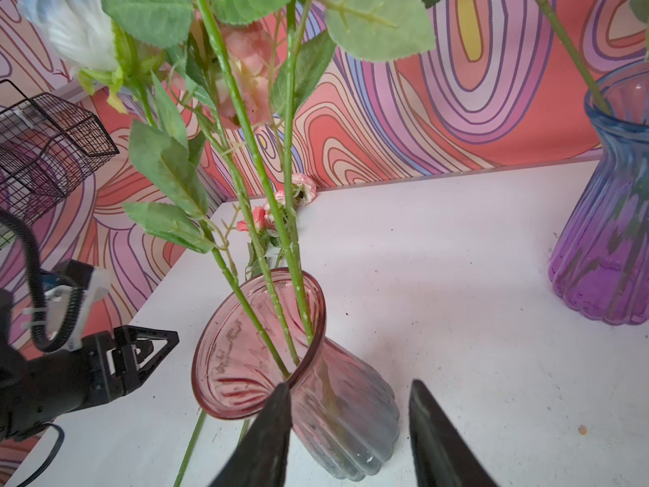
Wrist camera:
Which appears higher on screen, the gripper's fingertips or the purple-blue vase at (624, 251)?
the purple-blue vase at (624, 251)

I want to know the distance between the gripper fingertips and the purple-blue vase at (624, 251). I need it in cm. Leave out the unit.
29.5

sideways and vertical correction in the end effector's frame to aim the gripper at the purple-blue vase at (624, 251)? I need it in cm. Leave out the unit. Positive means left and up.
[-25.1, -3.3]

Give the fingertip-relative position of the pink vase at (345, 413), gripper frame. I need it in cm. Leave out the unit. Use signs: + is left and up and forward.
[-0.3, -13.2, 7.9]

